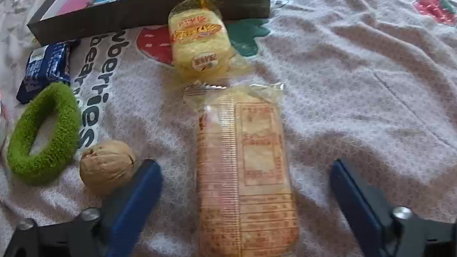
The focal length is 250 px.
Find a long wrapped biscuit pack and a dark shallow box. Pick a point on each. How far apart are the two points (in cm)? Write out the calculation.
Long wrapped biscuit pack: at (245, 176), depth ≈ 9.7 cm
Dark shallow box: at (151, 13), depth ≈ 21.8 cm
Gap in the image plane ≈ 14.3 cm
Depth gap = 21.8 - 9.7 = 12.1 cm
Straight-line distance = √(gap in the image plane² + depth gap²) = √(14.3² + 12.1²) = 18.7 cm
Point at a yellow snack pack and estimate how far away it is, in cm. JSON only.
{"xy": [198, 39], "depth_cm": 16.2}
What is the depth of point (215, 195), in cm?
9.1
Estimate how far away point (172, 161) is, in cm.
12.8
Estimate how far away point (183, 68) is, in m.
0.151
